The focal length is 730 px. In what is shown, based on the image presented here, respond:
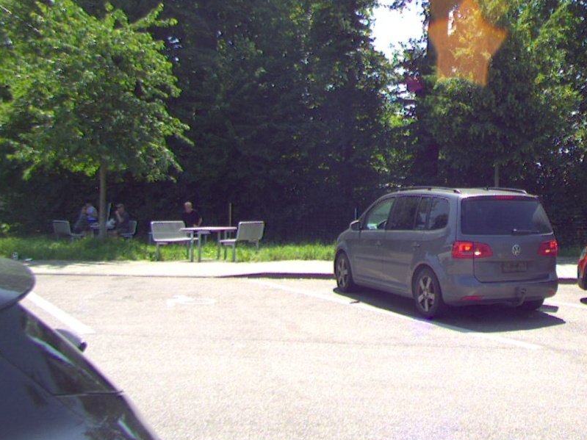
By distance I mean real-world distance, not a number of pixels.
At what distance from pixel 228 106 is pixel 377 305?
17.3 meters

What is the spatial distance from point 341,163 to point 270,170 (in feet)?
11.7

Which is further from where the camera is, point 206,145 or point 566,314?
point 206,145

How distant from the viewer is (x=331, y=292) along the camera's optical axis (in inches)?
446

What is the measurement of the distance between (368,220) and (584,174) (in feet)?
49.4

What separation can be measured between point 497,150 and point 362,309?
32.1 ft

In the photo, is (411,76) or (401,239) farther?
(411,76)

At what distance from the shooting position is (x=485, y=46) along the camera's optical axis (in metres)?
17.6

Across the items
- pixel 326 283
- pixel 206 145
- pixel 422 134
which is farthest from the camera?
pixel 206 145

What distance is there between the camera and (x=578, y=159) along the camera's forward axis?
24.9 meters

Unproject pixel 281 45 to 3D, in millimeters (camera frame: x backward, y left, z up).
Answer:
(-30419, 417, 6913)

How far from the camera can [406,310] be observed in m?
9.47

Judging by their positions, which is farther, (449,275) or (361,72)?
(361,72)

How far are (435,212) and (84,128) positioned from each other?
13703 millimetres

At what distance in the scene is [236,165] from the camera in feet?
89.5

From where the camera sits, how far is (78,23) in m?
18.7

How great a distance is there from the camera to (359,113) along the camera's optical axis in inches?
1096

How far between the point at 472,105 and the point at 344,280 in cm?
779

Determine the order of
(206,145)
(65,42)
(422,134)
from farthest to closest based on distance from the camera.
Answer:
1. (206,145)
2. (422,134)
3. (65,42)

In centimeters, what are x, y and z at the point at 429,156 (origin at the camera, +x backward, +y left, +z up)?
(-2905, -550, 249)

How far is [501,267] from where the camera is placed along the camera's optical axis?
860cm

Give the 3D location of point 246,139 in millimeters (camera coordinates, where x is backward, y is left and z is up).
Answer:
(-27453, 1662, 2848)

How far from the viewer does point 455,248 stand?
338 inches
